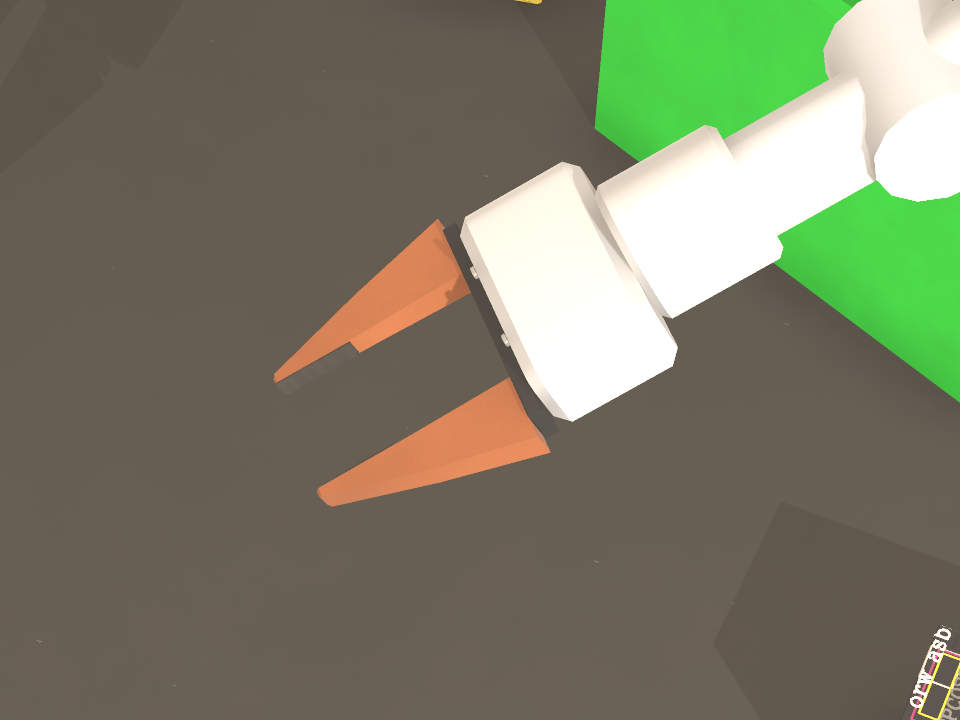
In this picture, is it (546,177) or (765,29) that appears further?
(765,29)

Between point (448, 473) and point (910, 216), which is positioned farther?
point (910, 216)

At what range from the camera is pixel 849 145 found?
3.046ft

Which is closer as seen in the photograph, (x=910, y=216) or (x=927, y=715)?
(x=927, y=715)

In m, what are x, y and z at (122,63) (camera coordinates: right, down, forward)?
(-0.191, -0.158, 1.380)

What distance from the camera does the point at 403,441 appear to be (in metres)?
0.95

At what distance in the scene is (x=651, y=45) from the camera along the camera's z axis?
128.3cm

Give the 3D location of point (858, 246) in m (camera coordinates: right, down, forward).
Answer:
(0.181, -0.054, 1.240)

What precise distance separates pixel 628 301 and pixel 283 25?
0.53m

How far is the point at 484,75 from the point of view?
1.38 meters

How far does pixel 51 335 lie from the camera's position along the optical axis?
4.104 ft

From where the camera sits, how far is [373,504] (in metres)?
1.19

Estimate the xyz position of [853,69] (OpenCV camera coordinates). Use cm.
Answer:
(13.5, -10.5, 93.6)

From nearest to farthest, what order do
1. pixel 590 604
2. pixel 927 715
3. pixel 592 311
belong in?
pixel 592 311
pixel 927 715
pixel 590 604

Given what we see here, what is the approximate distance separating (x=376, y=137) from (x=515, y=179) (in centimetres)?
7.8

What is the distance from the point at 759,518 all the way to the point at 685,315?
0.421 ft

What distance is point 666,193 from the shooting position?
3.054 ft

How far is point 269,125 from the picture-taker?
1.35m

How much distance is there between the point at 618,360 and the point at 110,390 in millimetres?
375

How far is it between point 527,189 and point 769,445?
29.9cm

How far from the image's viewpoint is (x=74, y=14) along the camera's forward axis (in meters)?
1.40

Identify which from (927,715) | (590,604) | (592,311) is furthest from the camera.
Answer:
(590,604)

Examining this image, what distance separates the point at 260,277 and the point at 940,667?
16.02 inches
